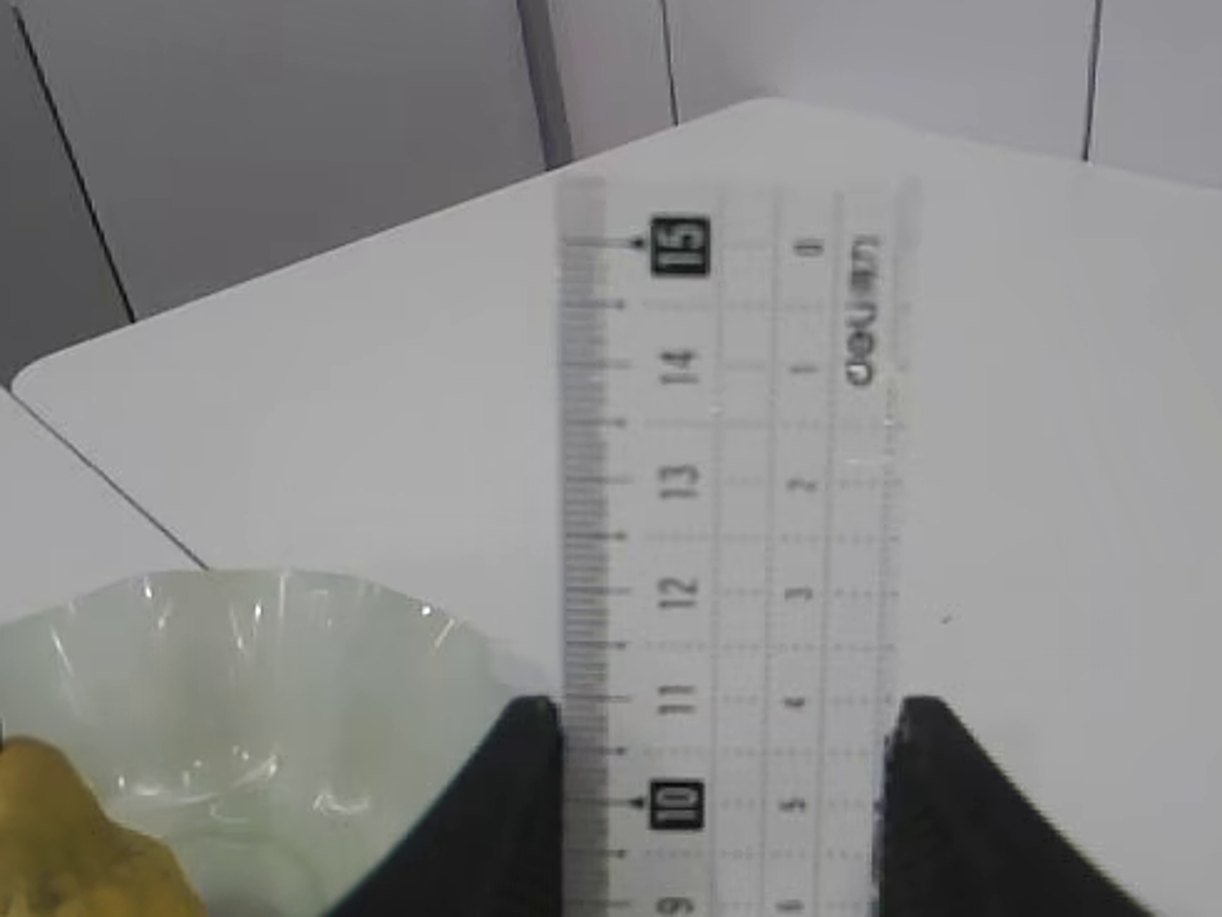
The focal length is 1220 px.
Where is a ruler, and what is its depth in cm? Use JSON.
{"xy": [733, 314], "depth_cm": 10.6}
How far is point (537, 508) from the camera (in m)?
0.514
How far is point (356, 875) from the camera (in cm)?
35.4
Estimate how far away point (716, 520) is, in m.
0.109
